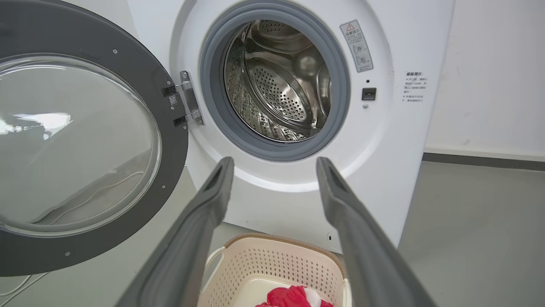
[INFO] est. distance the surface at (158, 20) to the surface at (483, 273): 0.99 m
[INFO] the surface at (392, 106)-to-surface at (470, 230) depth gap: 0.27 m
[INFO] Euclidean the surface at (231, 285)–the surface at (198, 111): 0.46 m
